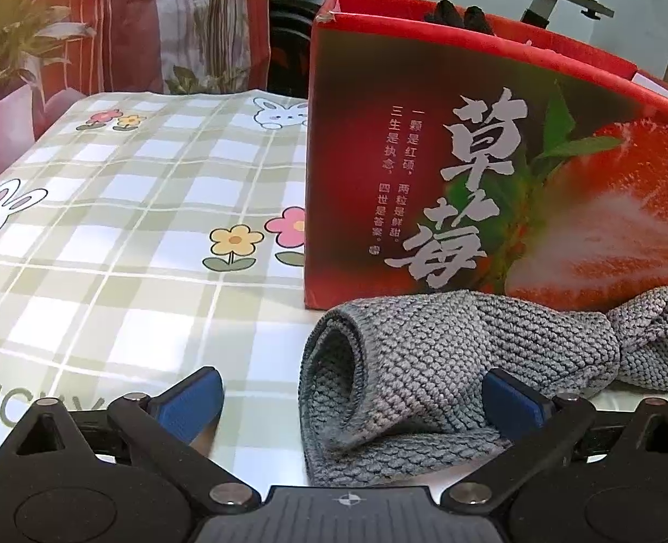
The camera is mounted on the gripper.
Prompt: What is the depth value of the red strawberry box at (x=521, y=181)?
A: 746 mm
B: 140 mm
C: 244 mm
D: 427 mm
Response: B: 140 mm

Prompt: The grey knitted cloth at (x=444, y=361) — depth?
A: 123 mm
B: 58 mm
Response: A: 123 mm

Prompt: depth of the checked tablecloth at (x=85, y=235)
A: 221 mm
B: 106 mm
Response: A: 221 mm

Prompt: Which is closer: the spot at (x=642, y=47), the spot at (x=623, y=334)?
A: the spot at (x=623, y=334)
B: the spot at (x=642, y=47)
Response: A: the spot at (x=623, y=334)

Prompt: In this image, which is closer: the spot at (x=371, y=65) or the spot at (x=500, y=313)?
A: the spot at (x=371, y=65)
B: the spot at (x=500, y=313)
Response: A: the spot at (x=371, y=65)

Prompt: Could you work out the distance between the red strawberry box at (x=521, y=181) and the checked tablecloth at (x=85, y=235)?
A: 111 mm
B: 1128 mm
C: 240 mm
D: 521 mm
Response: C: 240 mm

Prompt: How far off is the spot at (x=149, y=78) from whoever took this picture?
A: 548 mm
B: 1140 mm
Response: A: 548 mm

